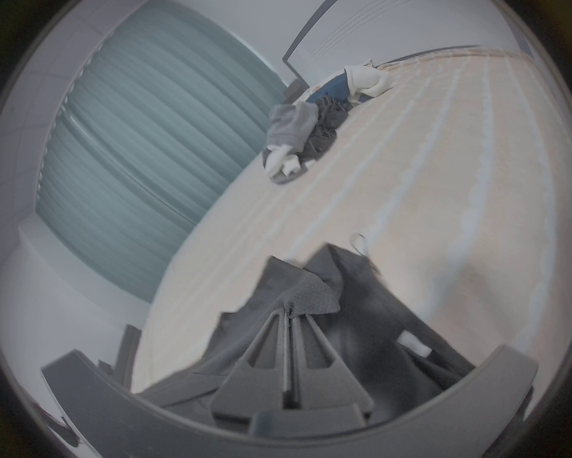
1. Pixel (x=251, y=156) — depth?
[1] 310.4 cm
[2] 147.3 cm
[2] 147.3 cm
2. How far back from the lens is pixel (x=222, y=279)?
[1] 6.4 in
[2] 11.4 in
[2] 11.4 in
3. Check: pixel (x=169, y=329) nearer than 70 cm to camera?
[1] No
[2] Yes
[2] Yes
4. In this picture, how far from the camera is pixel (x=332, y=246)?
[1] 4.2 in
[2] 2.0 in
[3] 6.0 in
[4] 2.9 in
[3] 6.0 in
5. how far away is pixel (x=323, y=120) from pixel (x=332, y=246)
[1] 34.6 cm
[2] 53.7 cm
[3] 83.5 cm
[1] 34.6 cm
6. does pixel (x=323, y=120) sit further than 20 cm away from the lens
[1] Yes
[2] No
[1] Yes
